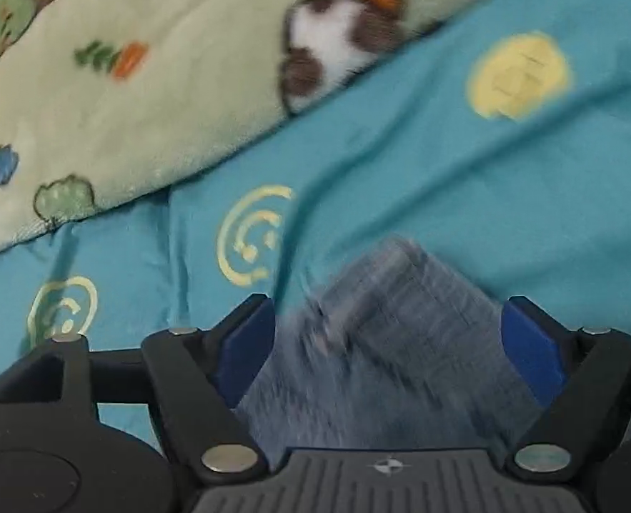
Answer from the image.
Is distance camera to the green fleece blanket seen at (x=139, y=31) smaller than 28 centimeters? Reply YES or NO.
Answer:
NO
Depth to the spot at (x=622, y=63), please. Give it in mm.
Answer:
The distance from the camera to the spot at (x=622, y=63) is 222 millimeters.
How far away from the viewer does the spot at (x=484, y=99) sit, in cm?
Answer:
The distance from the camera to the spot at (x=484, y=99) is 27.9 centimeters.
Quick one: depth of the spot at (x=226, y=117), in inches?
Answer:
Looking through the camera, the spot at (x=226, y=117) is about 14.2 inches away.
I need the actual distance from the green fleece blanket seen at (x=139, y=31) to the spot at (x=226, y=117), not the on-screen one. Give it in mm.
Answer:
The segment joining the green fleece blanket seen at (x=139, y=31) and the spot at (x=226, y=117) has a length of 148 millimeters.
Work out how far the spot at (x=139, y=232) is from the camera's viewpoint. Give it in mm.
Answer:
The spot at (x=139, y=232) lies at roughly 400 millimeters from the camera.
